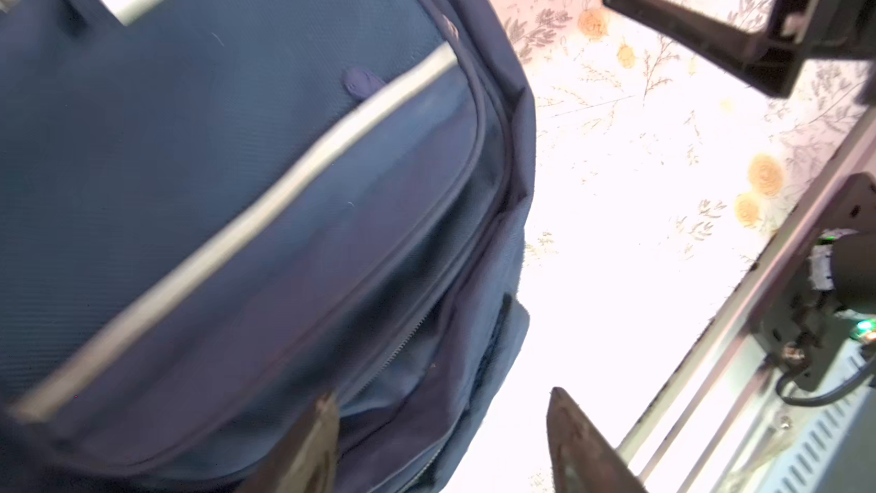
### fingertips to the bag seen at [247, 113], forward component along the gripper's pointing direction only?
107mm

### My hand camera: how far up or down to the bag seen at [247, 113] from my aim?
up by 49mm

### Compute the lateral displacement of the bag seen at [247, 113] from the center of the fingertips.
left by 92mm

